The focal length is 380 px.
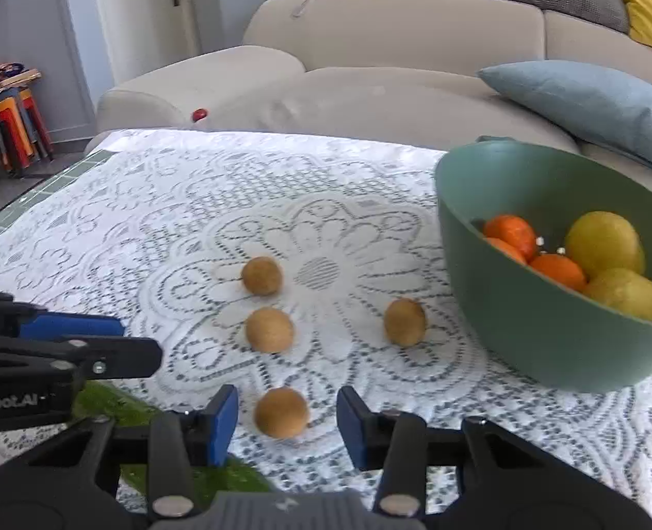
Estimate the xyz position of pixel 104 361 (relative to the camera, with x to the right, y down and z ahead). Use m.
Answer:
(-0.085, 0.036, 0.128)

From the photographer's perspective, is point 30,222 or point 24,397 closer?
point 24,397

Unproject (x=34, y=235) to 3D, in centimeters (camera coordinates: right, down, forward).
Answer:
(-34.3, -4.4, 36.5)

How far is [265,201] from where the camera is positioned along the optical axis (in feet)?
1.220

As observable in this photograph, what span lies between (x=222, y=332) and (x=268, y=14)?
1303 mm

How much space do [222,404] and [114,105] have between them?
904 mm

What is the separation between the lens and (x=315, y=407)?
188mm

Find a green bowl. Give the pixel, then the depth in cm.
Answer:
(546, 337), 14.8 cm

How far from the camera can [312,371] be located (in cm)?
20.6

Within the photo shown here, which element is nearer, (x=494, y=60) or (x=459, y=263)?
(x=459, y=263)

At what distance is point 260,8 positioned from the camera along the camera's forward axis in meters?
1.162

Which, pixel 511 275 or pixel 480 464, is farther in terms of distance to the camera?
pixel 511 275

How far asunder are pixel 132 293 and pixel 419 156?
35.1cm

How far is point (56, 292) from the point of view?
0.900ft

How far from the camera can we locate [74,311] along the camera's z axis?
0.255 meters

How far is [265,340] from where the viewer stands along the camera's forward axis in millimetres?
206

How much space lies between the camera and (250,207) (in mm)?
363

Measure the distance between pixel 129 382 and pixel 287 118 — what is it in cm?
52.9
